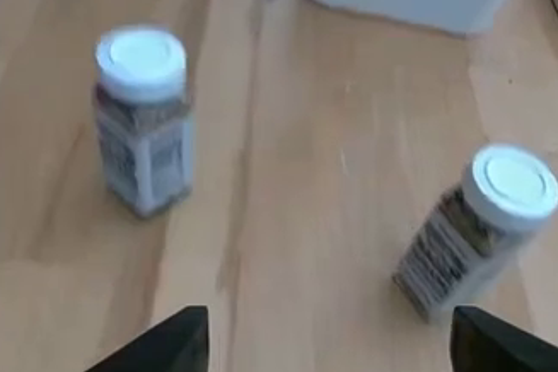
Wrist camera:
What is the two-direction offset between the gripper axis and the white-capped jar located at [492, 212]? right 9.2 cm and down 2.8 cm
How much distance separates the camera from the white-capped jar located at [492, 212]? 26.1 cm
